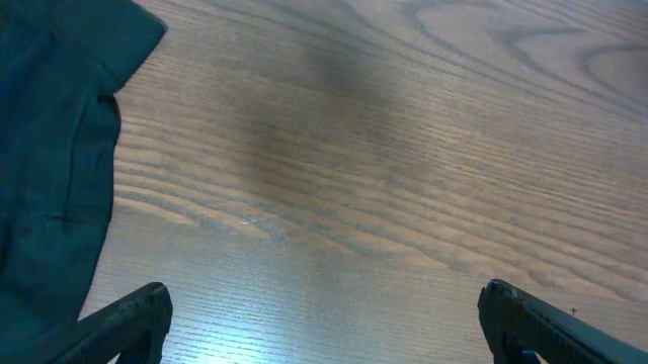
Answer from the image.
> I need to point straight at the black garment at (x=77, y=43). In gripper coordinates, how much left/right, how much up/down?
Left 216 millimeters, up 56 millimeters
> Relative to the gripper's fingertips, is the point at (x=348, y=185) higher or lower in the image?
Higher
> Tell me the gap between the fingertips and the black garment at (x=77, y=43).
Approx. 324 millimeters
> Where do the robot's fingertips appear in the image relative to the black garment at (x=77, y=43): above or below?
Below
